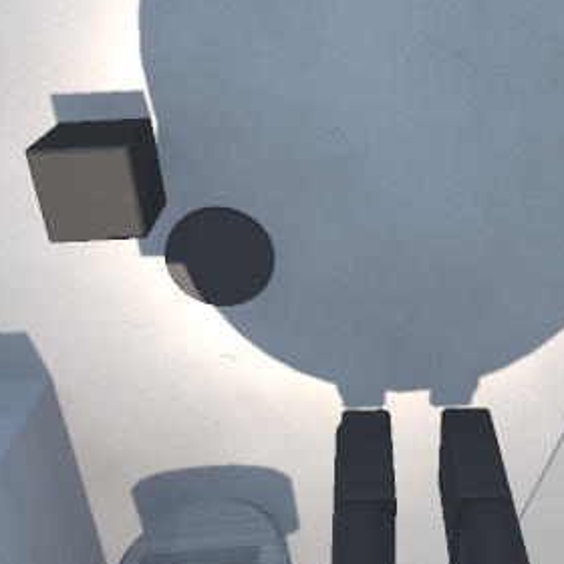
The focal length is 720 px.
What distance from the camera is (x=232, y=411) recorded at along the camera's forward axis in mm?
166

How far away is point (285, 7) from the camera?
122 millimetres

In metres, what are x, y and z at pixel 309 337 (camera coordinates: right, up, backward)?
(0.006, -0.012, -0.154)

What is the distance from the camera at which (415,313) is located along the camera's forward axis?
0.489ft

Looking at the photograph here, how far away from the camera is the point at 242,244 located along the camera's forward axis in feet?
0.468

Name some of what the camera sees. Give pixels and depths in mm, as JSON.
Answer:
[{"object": "block", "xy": [97, 180], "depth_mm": 123}, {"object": "coin", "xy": [220, 256], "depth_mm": 144}]

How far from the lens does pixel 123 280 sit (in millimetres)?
151

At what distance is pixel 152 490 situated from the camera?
7.05 inches

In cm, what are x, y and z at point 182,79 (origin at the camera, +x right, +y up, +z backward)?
(-1.7, 3.6, -13.0)

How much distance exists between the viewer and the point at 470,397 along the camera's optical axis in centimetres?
15.9

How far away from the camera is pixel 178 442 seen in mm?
171
